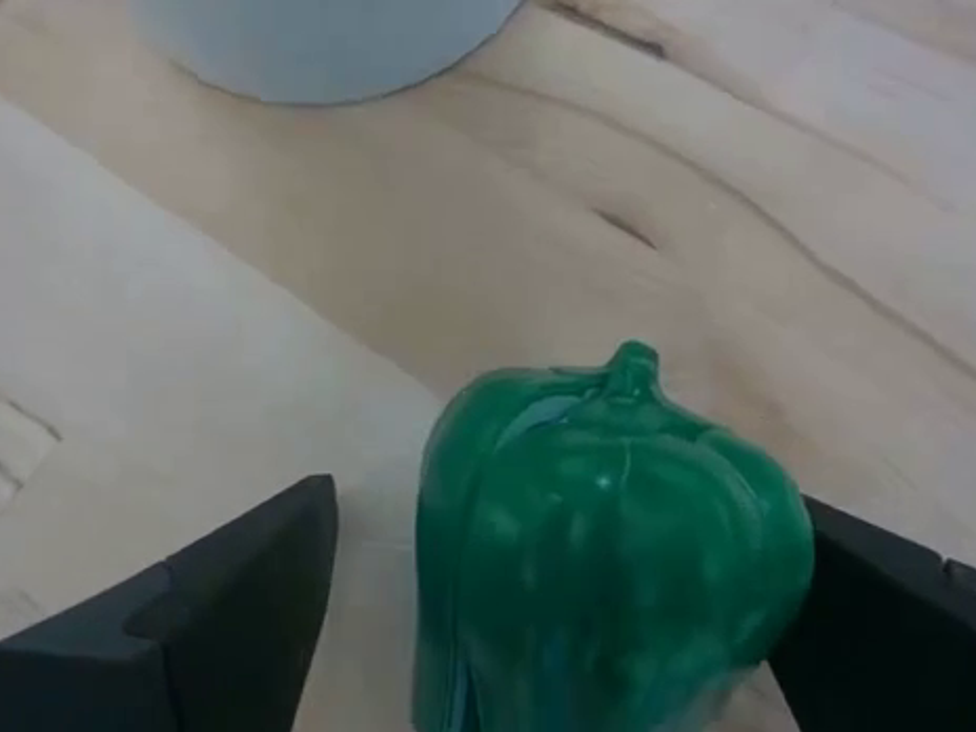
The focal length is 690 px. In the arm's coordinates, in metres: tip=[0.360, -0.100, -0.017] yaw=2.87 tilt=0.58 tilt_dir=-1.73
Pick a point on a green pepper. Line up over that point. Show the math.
Green pepper: at (600, 558)
Where the gripper would land: (532, 499)
Offset right in the image ≈ 0.005 m
Offset up in the image ≈ -0.008 m
Image right, in the arm's axes = (cos(yaw), sin(yaw)) = (cos(2.87), sin(2.87)) = (-0.963, 0.268)
Image up, in the arm's axes = (-sin(yaw), cos(yaw)) = (-0.268, -0.963)
Move = offset right · image right + offset up · image up = 0.005 · (-0.963, 0.268) + (-0.008) · (-0.268, -0.963) = (-0.003, 0.009) m
New position = tip + move = (0.360, -0.100) + (-0.003, 0.009) = (0.357, -0.091) m
Length of the move = √((-0.003)² + 0.009²) = 0.009 m
Lined up before moving (within 0.02 m)? 0.009 < 0.02, so yes
